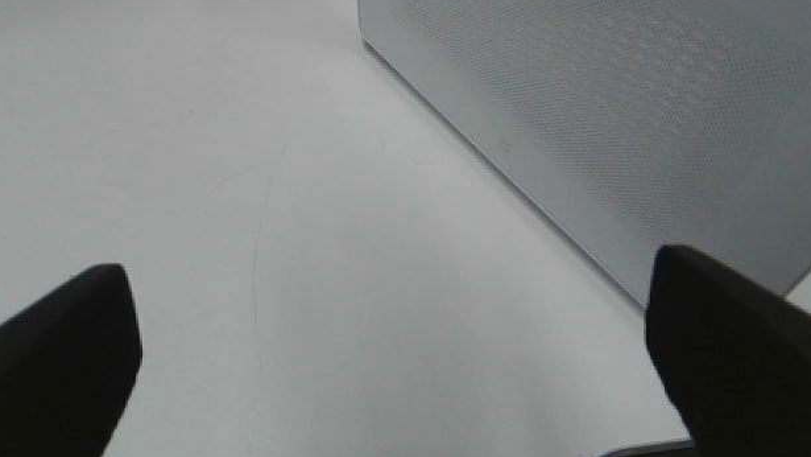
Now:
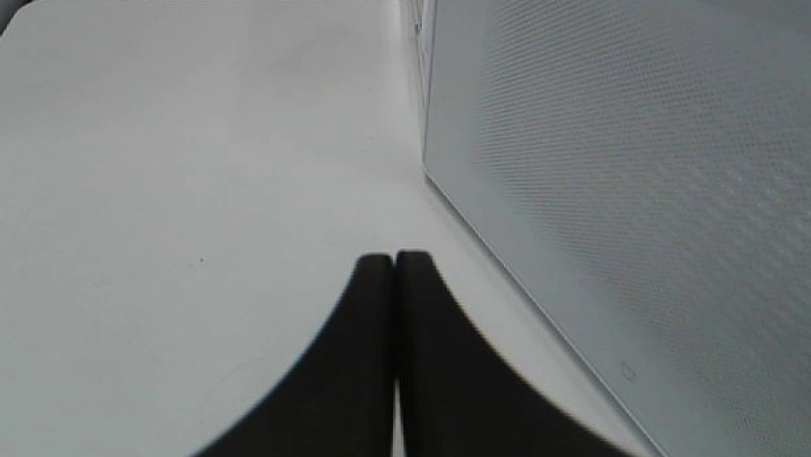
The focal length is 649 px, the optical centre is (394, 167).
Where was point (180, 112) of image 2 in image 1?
[158, 8]
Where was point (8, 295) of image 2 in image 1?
[43, 144]
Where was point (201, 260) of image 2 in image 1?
[190, 112]
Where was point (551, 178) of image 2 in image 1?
[444, 15]
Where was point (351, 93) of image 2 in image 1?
out of view
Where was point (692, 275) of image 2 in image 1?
[529, 58]
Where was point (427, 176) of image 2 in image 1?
[364, 40]
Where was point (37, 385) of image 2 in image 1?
[78, 198]
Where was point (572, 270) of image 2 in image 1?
[465, 83]
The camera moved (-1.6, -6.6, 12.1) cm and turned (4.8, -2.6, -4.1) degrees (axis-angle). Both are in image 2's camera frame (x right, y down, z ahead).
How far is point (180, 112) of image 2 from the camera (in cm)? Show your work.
Same point in image 1: (158, 8)
Lens distortion: small
With the camera's turn undone = (158, 8) rotated by (-4.8, 2.6, 4.1) degrees = (204, 52)
Parallax in y = 52 - 112 = -60 px
Pixels from centre = 52 - 167 = -115 px
Depth = (focal length * move down - pixels from centre * move ahead) / parallax = (649 * (-6.6) - (-115) * 12.1) / (-60) = (-4283.4 - (-1391.5)) / (-60) = -2891.9 / (-60) = 48.2 cm
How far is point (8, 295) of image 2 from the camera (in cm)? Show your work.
Same point in image 1: (43, 144)
Lens distortion: small
With the camera's turn undone = (43, 144) rotated by (-4.8, 2.6, 4.1) degrees = (81, 175)
Parallax in y = 175 - 295 = -120 px
Pixels from centre = 175 - 167 = 8 px
Depth = (focal length * move down - pixels from centre * move ahead) / parallax = (649 * (-6.6) - 8 * 12.1) / (-120) = (-4283.4 - 96.8) / (-120) = -4380.2 / (-120) = 36.5 cm
